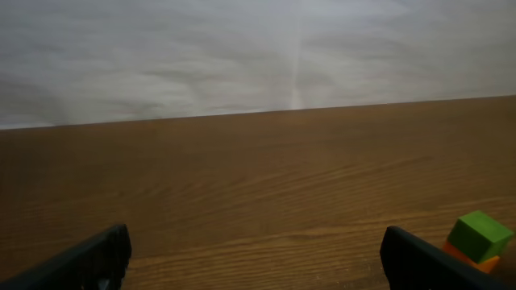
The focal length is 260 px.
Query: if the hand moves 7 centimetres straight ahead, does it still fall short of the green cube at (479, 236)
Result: yes
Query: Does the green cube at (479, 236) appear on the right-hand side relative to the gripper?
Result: yes
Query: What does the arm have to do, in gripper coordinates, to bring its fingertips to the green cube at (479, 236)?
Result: right 18.0 centimetres, down 8.3 centimetres, forward 8.9 centimetres
